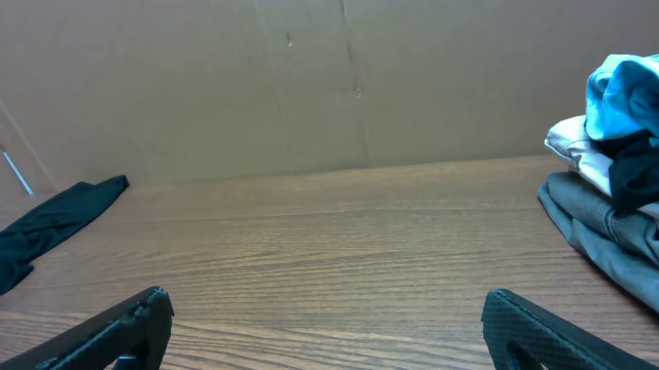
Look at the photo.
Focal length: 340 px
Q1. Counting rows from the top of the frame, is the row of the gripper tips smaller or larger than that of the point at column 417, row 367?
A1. Smaller

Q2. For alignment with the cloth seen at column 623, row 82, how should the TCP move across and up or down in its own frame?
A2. Right by 264 millimeters, then up by 31 millimeters

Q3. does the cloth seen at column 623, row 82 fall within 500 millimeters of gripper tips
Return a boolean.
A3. True

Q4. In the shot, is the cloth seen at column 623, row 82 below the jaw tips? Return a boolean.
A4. False

